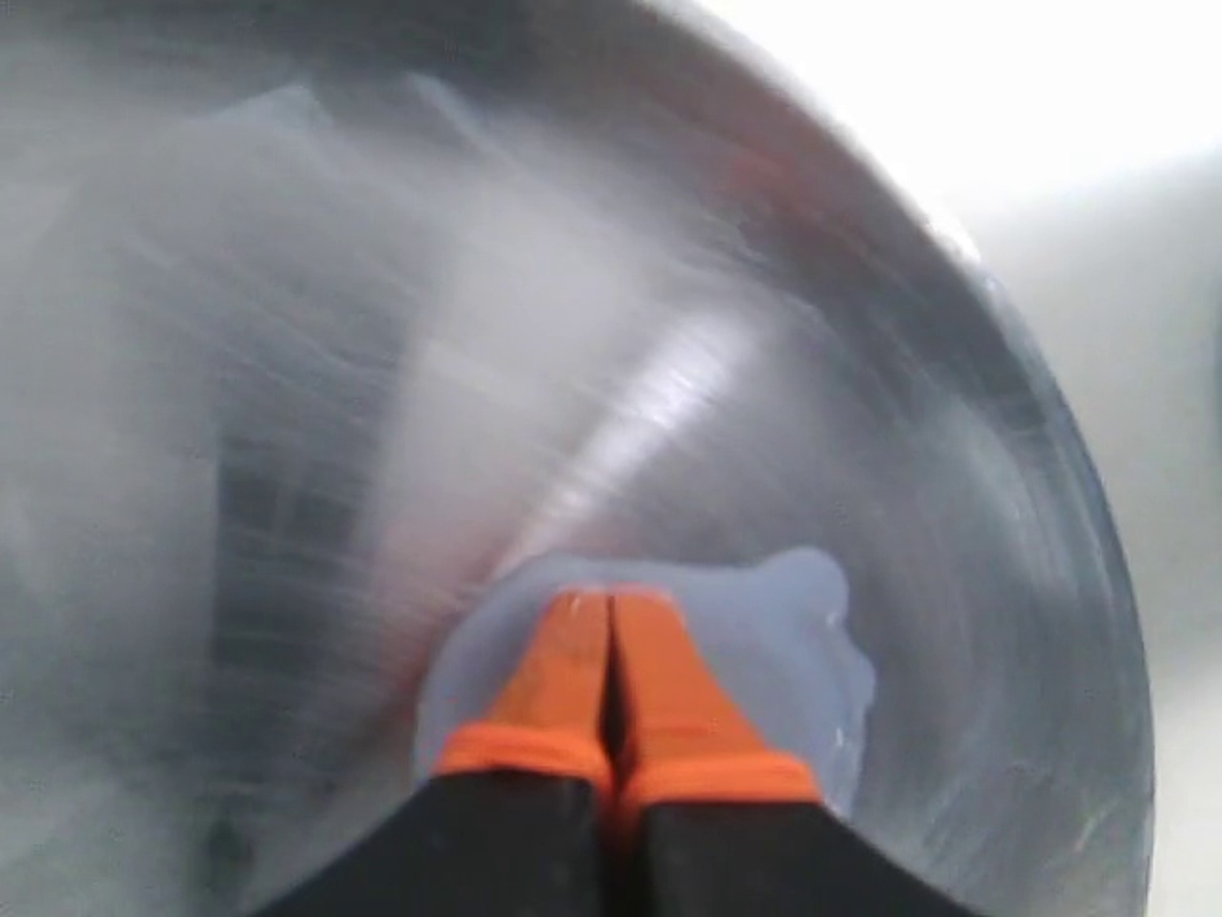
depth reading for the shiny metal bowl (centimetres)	10.9
